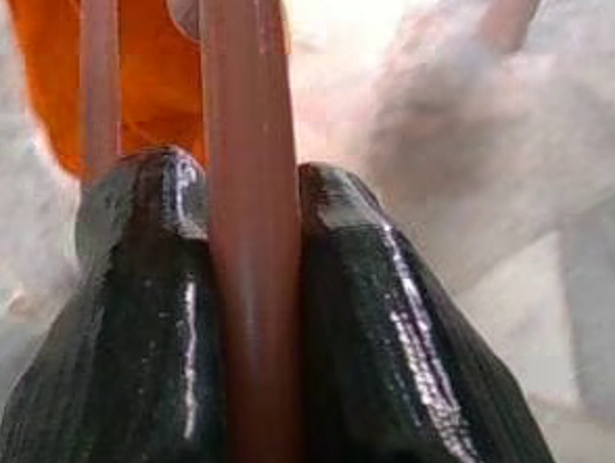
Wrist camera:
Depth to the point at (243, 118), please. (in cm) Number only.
7
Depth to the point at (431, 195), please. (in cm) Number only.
84
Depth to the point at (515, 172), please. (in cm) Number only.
86
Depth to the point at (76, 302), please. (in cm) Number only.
7
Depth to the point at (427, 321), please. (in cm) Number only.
7
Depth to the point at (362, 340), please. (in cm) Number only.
6
